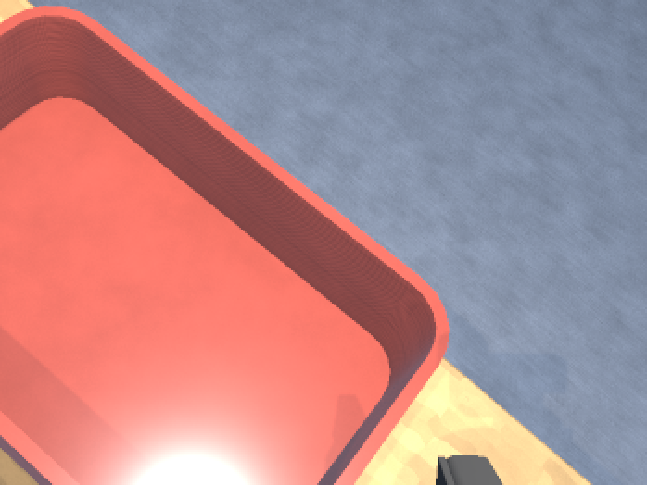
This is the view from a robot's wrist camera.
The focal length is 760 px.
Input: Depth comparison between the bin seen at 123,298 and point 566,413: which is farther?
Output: Point 566,413
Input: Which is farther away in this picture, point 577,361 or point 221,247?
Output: Point 577,361
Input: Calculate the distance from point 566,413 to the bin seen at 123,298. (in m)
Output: About 0.96 metres
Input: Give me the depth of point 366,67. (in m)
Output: About 1.41 metres
